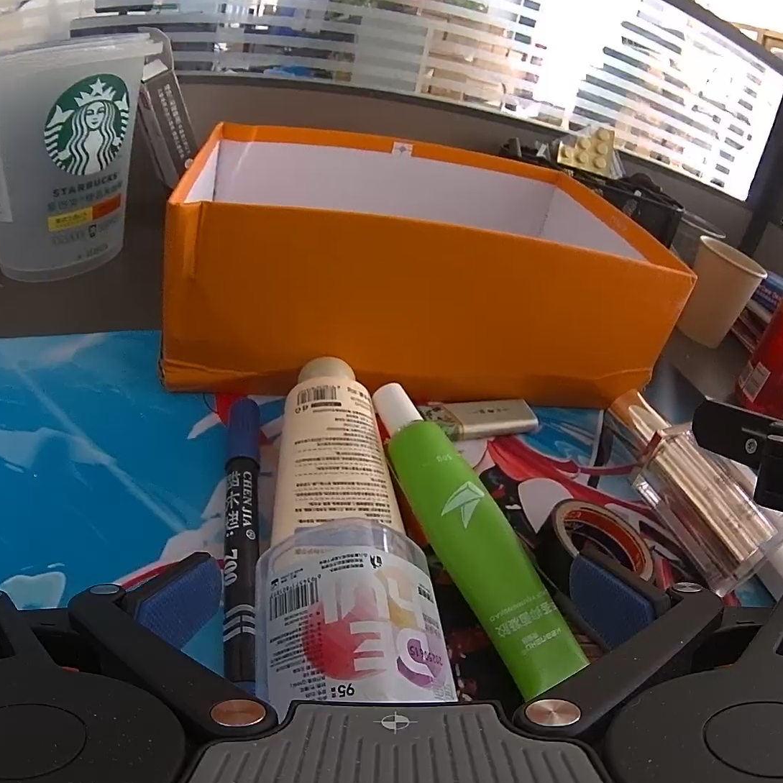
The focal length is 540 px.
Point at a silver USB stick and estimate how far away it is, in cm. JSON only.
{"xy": [483, 419], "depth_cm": 28.1}
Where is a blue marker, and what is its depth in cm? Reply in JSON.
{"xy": [239, 505], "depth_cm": 20.7}
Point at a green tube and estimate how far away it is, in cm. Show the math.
Position in the image: (476, 534)
Opposite edges: (436, 556), (503, 515)
Span in pixels = √((503 - 436)² + (556 - 515)²) = 79 px
Actual span ≈ 3.1 cm
Distance = focal length · actual span / span in pixels = 540 · 3.1 / 79 = 21.2 cm
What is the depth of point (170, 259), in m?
0.217
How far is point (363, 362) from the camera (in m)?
0.269
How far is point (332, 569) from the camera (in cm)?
14.9
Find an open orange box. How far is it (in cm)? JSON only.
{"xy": [418, 297], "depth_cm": 24.9}
